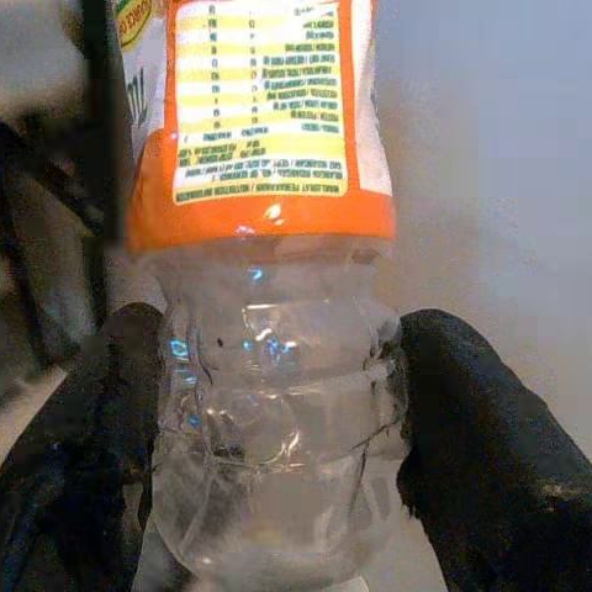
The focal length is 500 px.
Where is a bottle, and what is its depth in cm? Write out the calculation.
Position in the image: (279, 450)
Opposite edges: (159, 414), (403, 411)
Size in the image = sqrt((403 - 159)^2 + (414 - 411)^2) = 244 px
Actual size: about 4.0 cm
Distance from the camera = focal length * actual size / size in the image = 500 * 4.0 / 244 = 8.2 cm
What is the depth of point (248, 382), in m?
0.076
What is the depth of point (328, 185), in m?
0.070
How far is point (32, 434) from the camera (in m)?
0.064
